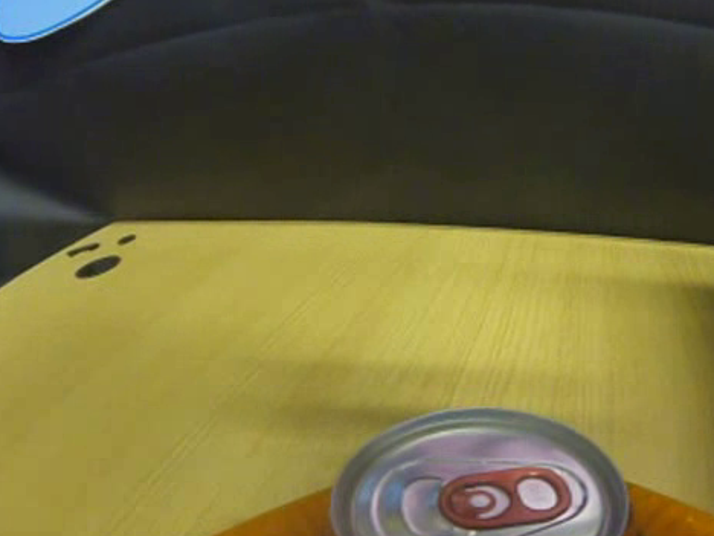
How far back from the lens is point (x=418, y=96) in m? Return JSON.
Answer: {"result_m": 0.342}
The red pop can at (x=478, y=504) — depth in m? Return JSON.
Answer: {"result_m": 0.093}
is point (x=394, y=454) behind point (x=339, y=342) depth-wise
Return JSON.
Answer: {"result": false}
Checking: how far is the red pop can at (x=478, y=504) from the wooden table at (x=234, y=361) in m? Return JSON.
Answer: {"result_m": 0.208}
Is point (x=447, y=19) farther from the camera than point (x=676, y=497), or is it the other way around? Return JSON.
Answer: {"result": "point (x=447, y=19)"}
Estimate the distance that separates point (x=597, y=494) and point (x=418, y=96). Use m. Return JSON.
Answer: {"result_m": 0.335}
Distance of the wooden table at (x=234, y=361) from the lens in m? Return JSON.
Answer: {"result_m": 0.273}
